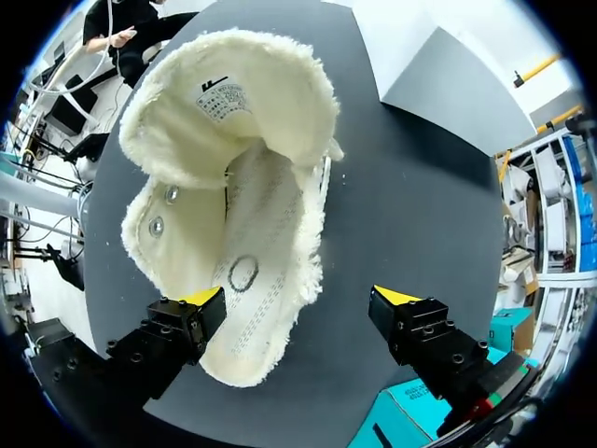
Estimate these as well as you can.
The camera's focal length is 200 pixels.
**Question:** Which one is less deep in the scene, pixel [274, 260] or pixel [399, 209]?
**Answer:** pixel [274, 260]

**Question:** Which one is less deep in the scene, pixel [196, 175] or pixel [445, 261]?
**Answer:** pixel [196, 175]

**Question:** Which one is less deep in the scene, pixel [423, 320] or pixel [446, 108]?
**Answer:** pixel [423, 320]

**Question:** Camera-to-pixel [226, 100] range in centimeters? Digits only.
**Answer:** 7.8

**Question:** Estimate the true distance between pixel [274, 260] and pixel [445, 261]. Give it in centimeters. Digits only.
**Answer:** 20.6

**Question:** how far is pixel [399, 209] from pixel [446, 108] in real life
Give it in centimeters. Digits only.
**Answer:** 16.7

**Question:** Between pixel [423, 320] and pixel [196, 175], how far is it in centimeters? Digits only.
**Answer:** 12.4

